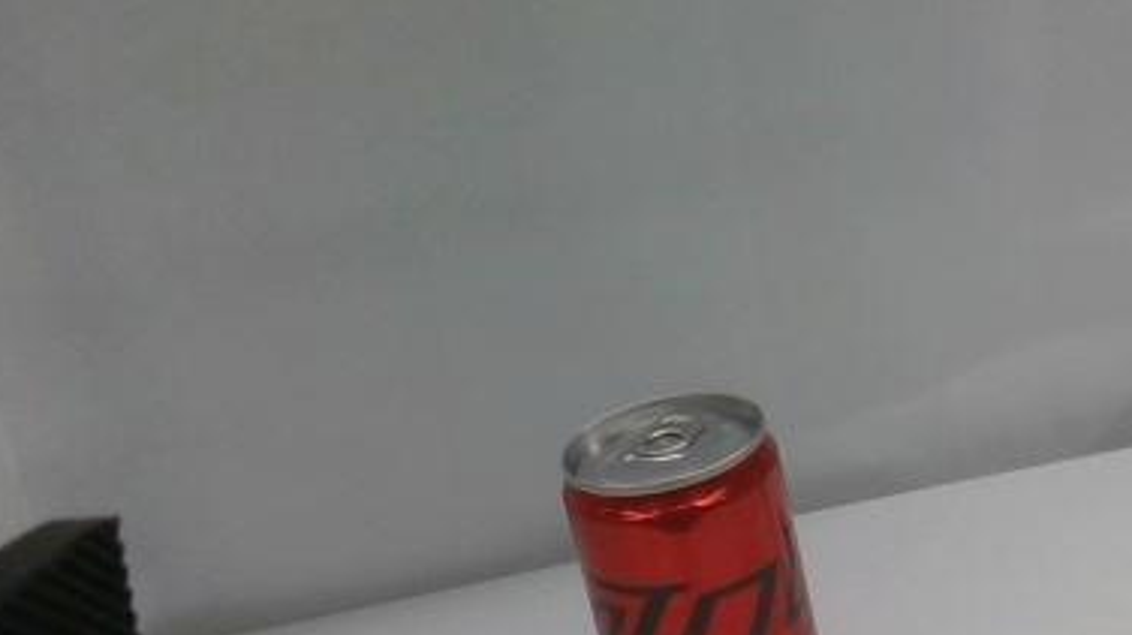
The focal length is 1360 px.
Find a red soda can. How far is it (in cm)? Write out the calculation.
Position in the image: (675, 489)
Edge pixels: (596, 624), (803, 581)
Apparent span = √((803 − 596)² + (624 − 581)²) = 211 px
Actual span ≈ 4.9 cm
Depth = focal length × actual span ÷ apparent span = 1360 × 4.9 ÷ 211 = 31.6 cm
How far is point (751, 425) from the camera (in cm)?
31.8
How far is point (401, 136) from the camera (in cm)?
56.2
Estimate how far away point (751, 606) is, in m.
0.309
